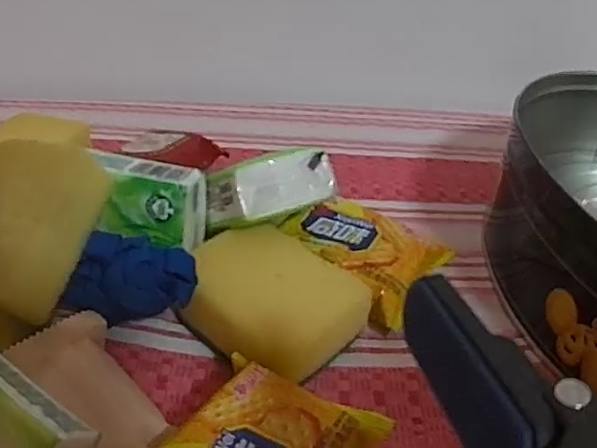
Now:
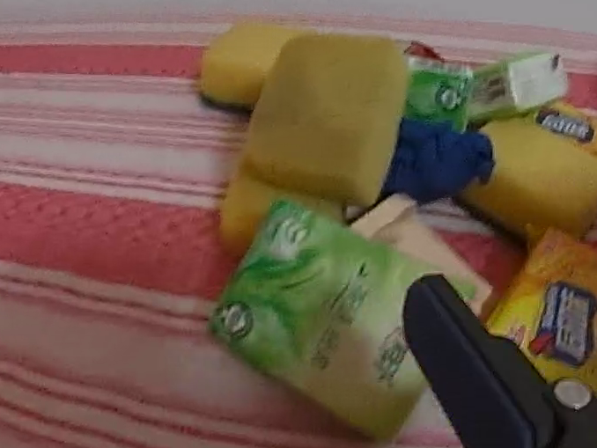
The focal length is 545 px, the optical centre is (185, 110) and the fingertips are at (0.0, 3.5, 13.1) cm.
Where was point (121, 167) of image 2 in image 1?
out of view
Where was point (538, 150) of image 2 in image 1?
[260, 269]
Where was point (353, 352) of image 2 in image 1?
out of view
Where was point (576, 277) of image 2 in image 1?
[266, 426]
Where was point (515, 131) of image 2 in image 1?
[249, 243]
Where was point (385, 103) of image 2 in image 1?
[56, 220]
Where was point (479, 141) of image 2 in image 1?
[177, 260]
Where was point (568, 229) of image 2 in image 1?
[280, 363]
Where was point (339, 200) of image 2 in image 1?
[10, 316]
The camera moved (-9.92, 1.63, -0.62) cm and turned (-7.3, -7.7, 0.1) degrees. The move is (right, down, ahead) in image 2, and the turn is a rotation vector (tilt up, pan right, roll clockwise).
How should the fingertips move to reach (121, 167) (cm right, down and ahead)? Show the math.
Match in image 1: out of view, so can't triangulate
Depth by eye ≈ 30.3 cm
Right of the camera = (x − centre x) × depth ÷ focal length = (121 − 185) × 30.3 ÷ 545 = -3.6 cm
Down from the camera = (y − centre y) × depth ÷ focal length = (167 − 110) × 30.3 ÷ 545 = 3.2 cm
From the fingertips = (right, down, depth) − fingertips = (-3.6, 3.2, 30.3) − (0.0, 3.5, 13.1) = (-3.6, -0.3, 17.2) cm
Between the fingers? no
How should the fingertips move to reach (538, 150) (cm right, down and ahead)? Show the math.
Match in image 1: (260, 269)
Lens distortion: too large to triangulate
Depth by eye ≈ 20.5 cm
Right of the camera ≈ 15.7 cm
Down from the camera ≈ 1.7 cm
From the fingertips = (right, down, depth) − fingertips = (15.7, 1.7, 20.5) − (0.0, 3.5, 13.1) = (15.7, -1.8, 7.4) cm
Between the fingers? no
